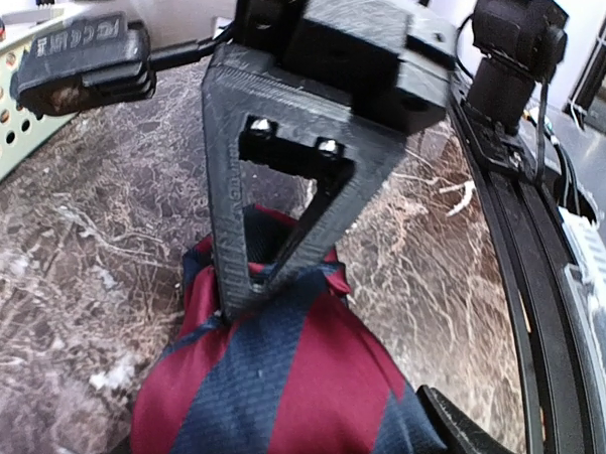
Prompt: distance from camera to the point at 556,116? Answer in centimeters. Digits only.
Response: 43.1

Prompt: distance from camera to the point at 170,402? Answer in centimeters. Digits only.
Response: 6.7

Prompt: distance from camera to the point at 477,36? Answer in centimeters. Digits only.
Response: 25.5

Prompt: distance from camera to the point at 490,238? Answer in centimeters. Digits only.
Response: 19.6

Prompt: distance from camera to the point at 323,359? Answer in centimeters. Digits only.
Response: 7.0

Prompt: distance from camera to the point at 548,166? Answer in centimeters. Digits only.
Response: 28.4

